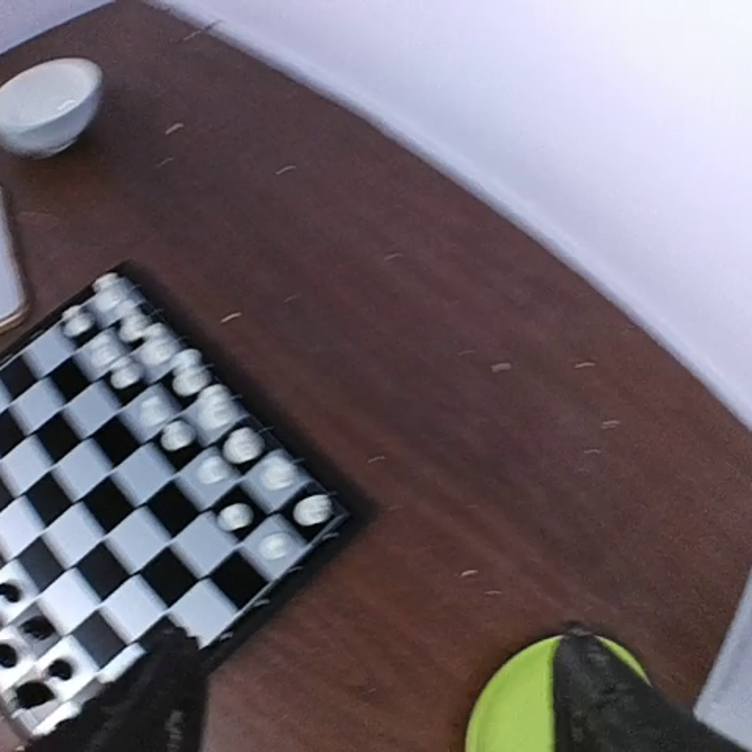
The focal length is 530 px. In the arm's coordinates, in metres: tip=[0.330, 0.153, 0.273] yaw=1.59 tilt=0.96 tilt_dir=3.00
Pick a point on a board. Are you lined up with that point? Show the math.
Board: pixel (105, 492)
Spot straight below the gripper: (289, 654)
Offset right in the picture ≈ -0.128 m
Offset up in the picture ≈ 0.094 m
Picture right, in the arm's axes = (cos(yaw), sin(yaw)) = (cos(1.59), sin(1.59)) = (-0.019, 1.000)
Picture up, in the arm's axes = (-sin(yaw), cos(yaw)) = (-1.000, -0.019)
Move = offset right * picture right + offset up * picture up = -0.128 * (-0.019, 1.000) + 0.094 * (-1.000, -0.019) = (-0.092, -0.130) m
Target = tip + move = (0.330, 0.153) + (-0.092, -0.130) = (0.238, 0.023) m
Length of the move = sqrt((-0.092)^2 + (-0.130)^2) = 0.159 m
Lined up (within 0.02 m)? 0.159 >= 0.02, so no
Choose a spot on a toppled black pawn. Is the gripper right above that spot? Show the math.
Toppled black pawn: pixel (33, 693)
Spot straight below the gripper: (289, 654)
Offset right in the picture ≈ -0.167 m
Offset up in the picture ≈ -0.047 m
Picture right, in the arm's axes = (cos(yaw), sin(yaw)) = (cos(1.59), sin(1.59)) = (-0.019, 1.000)
Picture up, in the arm's axes = (-sin(yaw), cos(yaw)) = (-1.000, -0.019)
Move = offset right * picture right + offset up * picture up = -0.167 * (-0.019, 1.000) + (-0.047) * (-1.000, -0.019) = (0.050, -0.166) m
Target = tip + move = (0.330, 0.153) + (0.050, -0.166) = (0.380, -0.013) m
Length of the move = sqrt(0.050^2 + (-0.166)^2) = 0.173 m
Lined up (within 0.02 m)? 0.173 >= 0.02, so no
